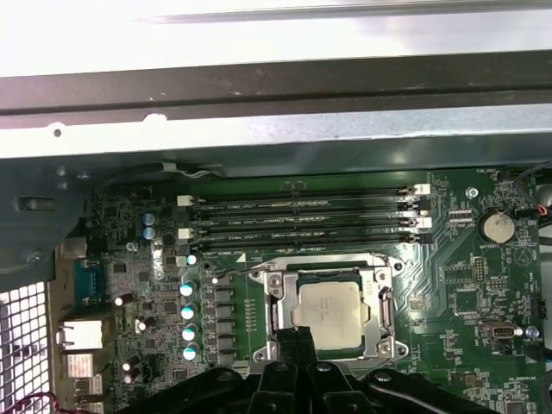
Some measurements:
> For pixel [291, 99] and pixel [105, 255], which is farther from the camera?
Pixel [105, 255] is more distant.
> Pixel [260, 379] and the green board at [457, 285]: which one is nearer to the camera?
Pixel [260, 379] is nearer the lens.
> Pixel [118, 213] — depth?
Estimated at 228 mm.
